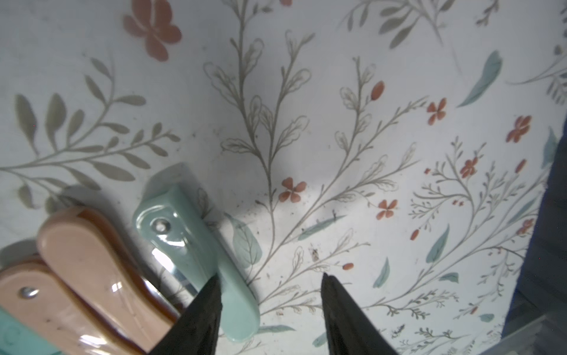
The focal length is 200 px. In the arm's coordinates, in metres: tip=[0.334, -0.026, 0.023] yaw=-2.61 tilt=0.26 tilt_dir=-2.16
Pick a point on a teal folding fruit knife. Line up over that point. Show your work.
Teal folding fruit knife: pixel (168, 222)
Going straight down, the gripper lands at: (268, 259)
Error right in the picture ≈ -0.044 m
Error up in the picture ≈ 0.035 m
Picture right, in the arm's axes = (cos(yaw), sin(yaw)) = (cos(-2.61), sin(-2.61)) = (-0.862, -0.507)
Picture up, in the arm's axes = (-sin(yaw), cos(yaw)) = (0.507, -0.862)
Move = error right · picture right + error up · picture up = -0.044 · (-0.862, -0.507) + 0.035 · (0.507, -0.862) = (0.056, -0.008) m
Goal = tip + move = (0.334, -0.026) + (0.056, -0.008) = (0.390, -0.034) m
Length of the move = √(0.056² + (-0.008)²) = 0.057 m
Lined up before the move (within 0.02 m)? 0.057 ≥ 0.02, so no
